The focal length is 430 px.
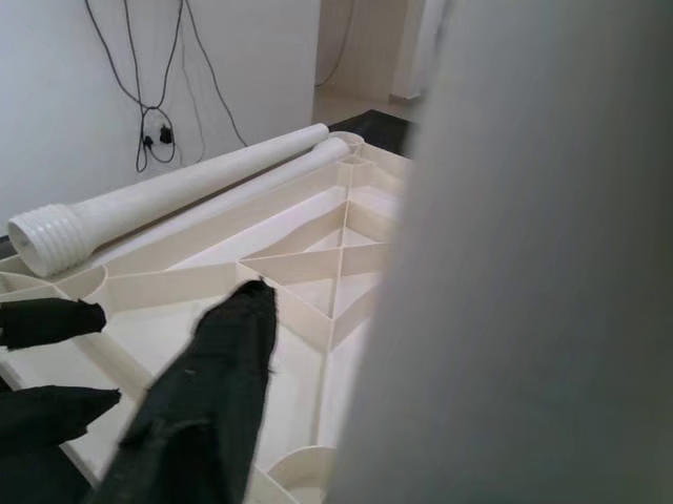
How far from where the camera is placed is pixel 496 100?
2.14 inches

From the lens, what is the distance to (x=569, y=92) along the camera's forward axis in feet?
0.166

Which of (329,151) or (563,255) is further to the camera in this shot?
(329,151)

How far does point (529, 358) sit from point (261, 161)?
1.479 feet

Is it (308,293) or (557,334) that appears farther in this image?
(308,293)

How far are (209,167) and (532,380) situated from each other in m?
0.412

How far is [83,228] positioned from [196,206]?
0.108 meters

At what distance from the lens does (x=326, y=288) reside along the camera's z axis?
378 mm

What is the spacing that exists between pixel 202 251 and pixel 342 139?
0.964 ft

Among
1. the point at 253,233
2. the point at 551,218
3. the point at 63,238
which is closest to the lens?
the point at 551,218

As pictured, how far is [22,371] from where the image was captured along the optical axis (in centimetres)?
24.8

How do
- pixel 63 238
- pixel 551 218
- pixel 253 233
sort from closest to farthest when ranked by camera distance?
1. pixel 551 218
2. pixel 63 238
3. pixel 253 233

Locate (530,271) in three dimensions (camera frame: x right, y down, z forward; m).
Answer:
(0.027, 0.003, 0.059)

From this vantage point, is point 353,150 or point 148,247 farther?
point 353,150

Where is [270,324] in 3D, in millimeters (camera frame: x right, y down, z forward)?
(-15, 17, 94)

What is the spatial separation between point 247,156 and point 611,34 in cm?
44.5

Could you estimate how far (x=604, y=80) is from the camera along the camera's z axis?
48 mm

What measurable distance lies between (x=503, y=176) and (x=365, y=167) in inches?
21.04

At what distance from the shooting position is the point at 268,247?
1.397 feet

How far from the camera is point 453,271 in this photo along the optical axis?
0.203ft

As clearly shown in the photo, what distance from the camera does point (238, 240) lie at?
0.425 m

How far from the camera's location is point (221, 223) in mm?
418

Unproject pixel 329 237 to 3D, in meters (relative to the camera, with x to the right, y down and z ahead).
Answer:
(-0.008, -0.010, 0.458)
